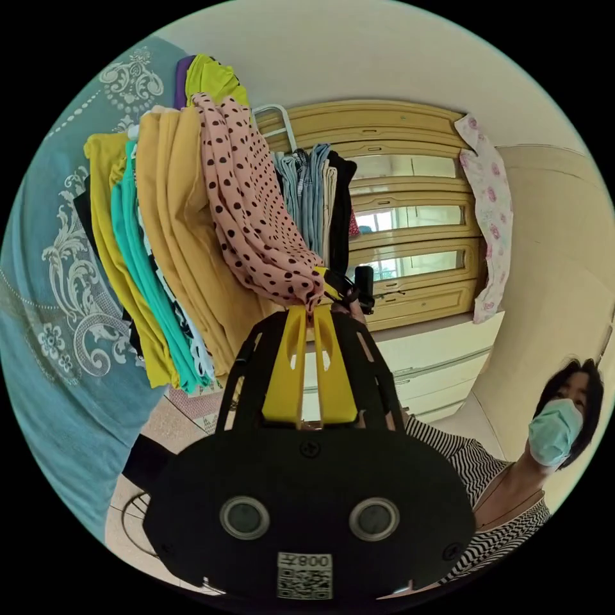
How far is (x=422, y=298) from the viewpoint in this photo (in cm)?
110.0

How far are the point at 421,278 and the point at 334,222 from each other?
0.907 metres

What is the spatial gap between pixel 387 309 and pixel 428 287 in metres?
0.325

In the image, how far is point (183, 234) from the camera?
0.374 feet

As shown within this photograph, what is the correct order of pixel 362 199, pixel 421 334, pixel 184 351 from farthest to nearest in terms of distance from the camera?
1. pixel 421 334
2. pixel 362 199
3. pixel 184 351

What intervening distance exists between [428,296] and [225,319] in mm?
1283

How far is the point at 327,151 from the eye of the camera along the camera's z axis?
0.995 ft

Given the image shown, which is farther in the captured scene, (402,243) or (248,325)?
(402,243)

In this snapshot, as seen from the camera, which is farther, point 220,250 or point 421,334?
point 421,334

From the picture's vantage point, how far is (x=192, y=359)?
0.196 m

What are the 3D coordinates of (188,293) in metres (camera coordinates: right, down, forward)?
(-0.107, -0.017, 0.133)

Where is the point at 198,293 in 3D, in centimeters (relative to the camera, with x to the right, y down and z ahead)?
(-9.7, -1.7, 13.6)

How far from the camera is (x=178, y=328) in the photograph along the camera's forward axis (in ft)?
0.571

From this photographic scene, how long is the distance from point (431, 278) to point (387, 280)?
0.304 meters

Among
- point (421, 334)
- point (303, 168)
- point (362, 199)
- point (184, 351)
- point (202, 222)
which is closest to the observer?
point (202, 222)

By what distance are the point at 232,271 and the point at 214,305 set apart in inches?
1.32

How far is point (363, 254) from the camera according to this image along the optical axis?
1.031m

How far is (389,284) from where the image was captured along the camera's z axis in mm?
1100

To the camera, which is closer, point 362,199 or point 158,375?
point 158,375

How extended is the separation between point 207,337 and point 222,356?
24mm

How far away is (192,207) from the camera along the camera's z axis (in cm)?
11.9

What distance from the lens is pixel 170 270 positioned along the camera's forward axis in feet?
0.402

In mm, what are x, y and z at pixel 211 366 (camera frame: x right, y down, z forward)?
(-125, 65, 197)
